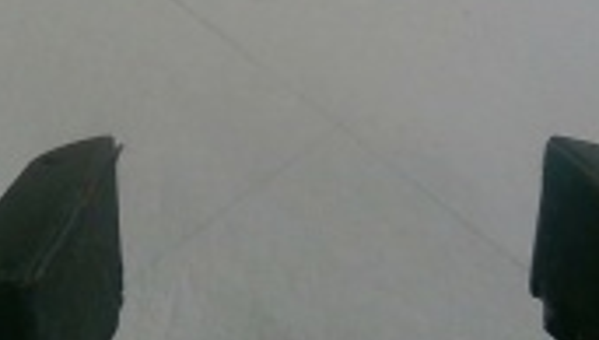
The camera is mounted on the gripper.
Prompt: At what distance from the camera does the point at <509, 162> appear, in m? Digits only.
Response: 0.181

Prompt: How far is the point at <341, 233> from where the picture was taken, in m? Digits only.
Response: 0.163

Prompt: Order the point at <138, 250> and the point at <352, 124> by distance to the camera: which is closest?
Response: point at <138, 250>

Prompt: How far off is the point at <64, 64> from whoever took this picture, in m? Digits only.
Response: 0.184

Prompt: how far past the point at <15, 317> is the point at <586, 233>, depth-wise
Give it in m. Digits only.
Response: 0.022

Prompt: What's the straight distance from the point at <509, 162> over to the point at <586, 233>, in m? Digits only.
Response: 0.095

